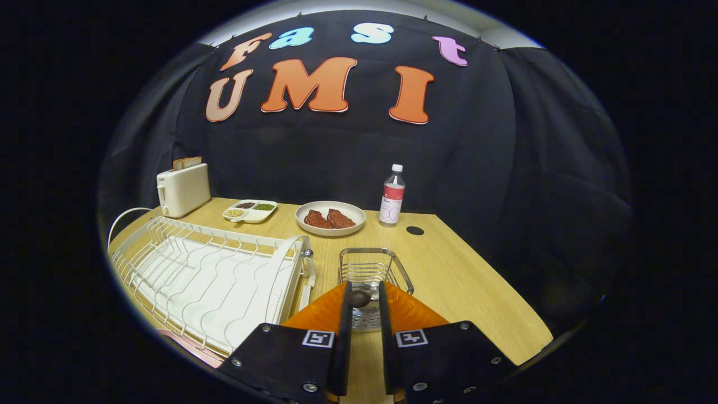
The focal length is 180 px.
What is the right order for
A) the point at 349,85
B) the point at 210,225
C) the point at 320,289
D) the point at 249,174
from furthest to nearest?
the point at 249,174
the point at 349,85
the point at 210,225
the point at 320,289

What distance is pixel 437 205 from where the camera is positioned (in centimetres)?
67.5

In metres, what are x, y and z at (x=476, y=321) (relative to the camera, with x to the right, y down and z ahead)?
(0.171, 0.196, 0.185)

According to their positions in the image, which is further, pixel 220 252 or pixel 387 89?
pixel 387 89

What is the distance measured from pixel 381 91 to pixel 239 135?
565mm

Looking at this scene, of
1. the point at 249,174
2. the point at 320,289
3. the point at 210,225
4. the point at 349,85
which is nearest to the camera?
the point at 320,289

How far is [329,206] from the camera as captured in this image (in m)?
0.553

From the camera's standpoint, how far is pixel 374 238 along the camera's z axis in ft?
1.372

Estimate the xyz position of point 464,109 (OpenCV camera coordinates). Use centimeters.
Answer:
(39.0, -44.5, 53.2)

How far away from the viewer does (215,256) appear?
0.246 m

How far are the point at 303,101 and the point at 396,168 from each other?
43.4cm

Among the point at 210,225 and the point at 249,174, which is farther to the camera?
the point at 249,174

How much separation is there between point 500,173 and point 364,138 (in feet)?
1.941

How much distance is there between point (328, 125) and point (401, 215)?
0.420 meters

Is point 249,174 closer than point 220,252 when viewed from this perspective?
No

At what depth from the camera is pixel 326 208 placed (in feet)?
1.787

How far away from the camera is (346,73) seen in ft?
1.558

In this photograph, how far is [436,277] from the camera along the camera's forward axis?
0.297 metres

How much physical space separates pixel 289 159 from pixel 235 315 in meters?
0.568

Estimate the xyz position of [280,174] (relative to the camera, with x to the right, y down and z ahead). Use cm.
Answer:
(-29.7, -14.3, 60.0)

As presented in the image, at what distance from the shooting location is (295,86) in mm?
483

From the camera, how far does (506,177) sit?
0.621 meters

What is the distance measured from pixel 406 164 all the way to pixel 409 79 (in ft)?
1.247
